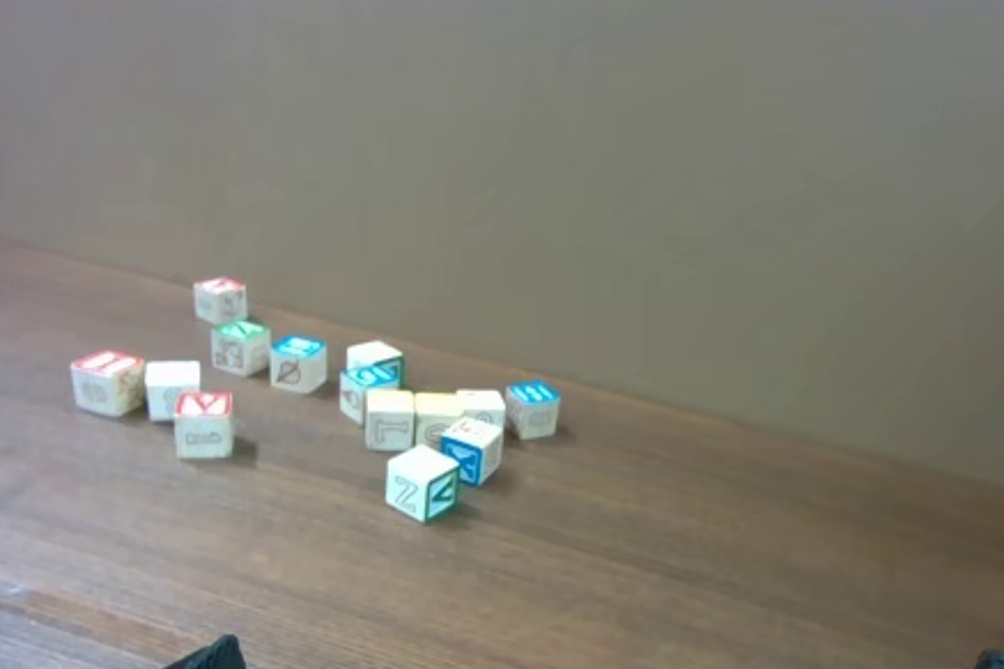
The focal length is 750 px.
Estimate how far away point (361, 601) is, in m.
0.365
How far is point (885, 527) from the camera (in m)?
0.522
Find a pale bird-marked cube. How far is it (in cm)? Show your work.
Location: (111, 368)
Edge pixels: (107, 350), (107, 414)
Span in pixels = 414 - 350 = 64 px
Real span ~ 4.2 cm
Distance = focal length * real span / span in pixels = 750 * 4.2 / 64 = 49.2 cm
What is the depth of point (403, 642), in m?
0.347
